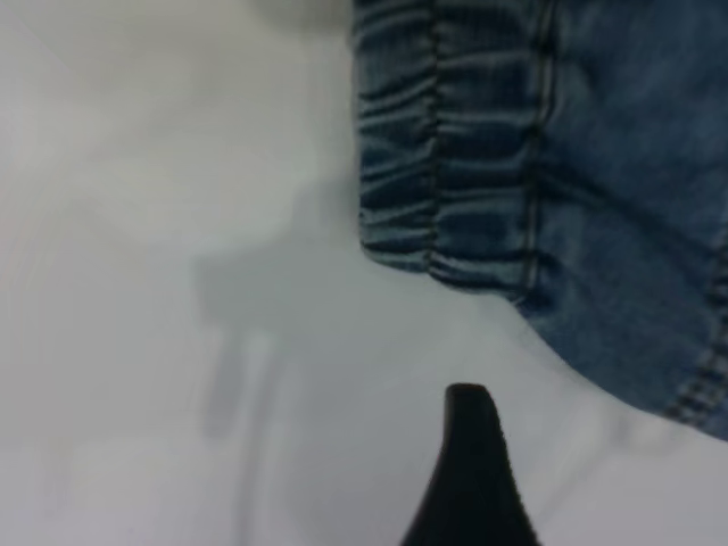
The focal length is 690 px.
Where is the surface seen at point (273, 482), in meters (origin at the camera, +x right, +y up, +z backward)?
(-0.029, -0.059, -0.205)

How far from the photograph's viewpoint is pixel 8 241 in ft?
0.579

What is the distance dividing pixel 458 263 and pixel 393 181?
0.026m

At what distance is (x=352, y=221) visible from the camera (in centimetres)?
17.7

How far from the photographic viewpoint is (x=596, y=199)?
16.8 cm

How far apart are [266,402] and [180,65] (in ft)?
0.300

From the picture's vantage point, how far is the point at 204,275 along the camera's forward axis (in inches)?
7.13

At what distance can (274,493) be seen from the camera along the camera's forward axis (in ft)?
0.677

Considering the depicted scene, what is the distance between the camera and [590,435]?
0.662 ft

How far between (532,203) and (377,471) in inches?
3.61

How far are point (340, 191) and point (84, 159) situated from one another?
6.2cm

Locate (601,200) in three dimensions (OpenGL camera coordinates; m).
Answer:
(0.055, 0.019, -0.168)

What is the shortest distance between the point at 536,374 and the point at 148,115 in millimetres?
122

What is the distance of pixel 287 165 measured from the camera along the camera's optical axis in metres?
0.171

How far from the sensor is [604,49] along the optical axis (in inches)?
6.10

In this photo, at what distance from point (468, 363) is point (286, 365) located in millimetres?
50

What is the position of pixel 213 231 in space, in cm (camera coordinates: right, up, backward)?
(-4.0, 1.3, -17.7)

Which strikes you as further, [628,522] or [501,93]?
[628,522]

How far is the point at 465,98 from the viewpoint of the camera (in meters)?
0.156
